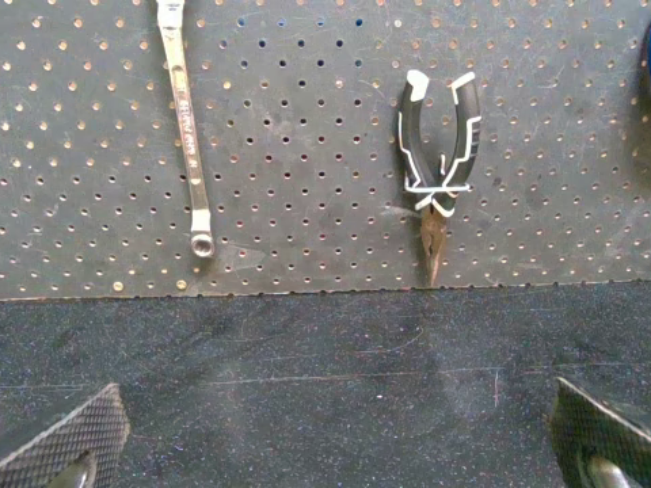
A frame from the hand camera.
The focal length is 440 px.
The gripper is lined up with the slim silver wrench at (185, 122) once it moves eleven centimetres to the left and one centimetre up.
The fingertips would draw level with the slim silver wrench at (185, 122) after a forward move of twenty-three centimetres.
